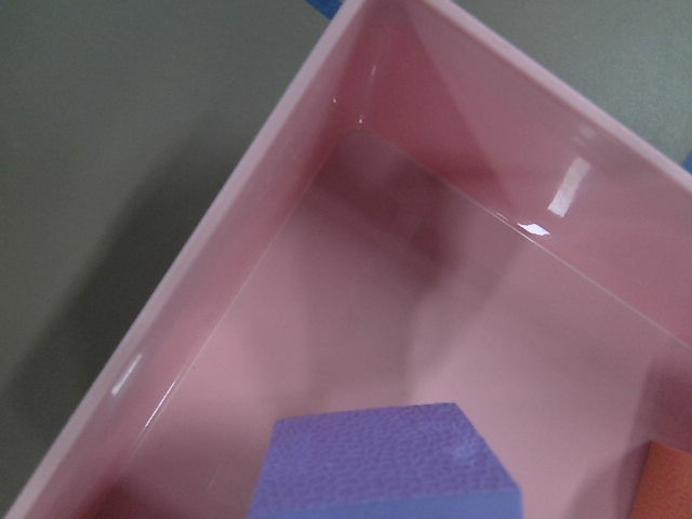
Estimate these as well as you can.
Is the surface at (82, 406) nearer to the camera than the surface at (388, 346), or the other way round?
the surface at (82, 406)
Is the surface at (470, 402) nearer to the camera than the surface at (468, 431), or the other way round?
the surface at (468, 431)
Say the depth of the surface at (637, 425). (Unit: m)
approx. 0.24 meters
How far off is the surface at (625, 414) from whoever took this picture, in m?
approx. 0.24 meters
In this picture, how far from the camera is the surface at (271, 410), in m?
approx. 0.23 meters
